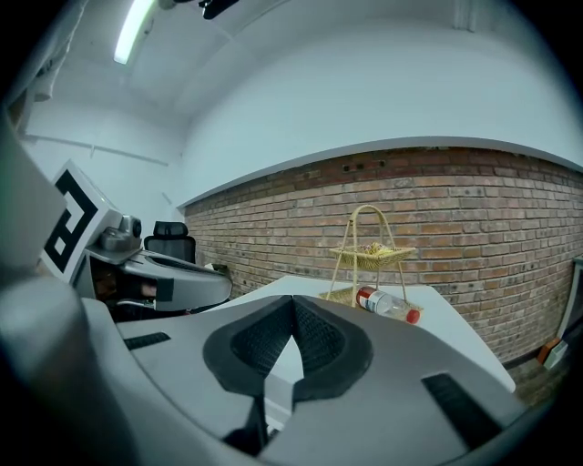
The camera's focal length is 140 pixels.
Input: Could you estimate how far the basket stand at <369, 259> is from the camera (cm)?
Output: 27.6
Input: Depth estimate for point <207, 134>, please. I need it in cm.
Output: 136.6
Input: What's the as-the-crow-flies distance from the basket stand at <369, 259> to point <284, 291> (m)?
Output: 0.444
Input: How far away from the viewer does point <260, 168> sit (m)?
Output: 0.851
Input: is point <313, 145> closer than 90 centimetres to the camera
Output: yes
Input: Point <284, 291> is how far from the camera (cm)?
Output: 60.3
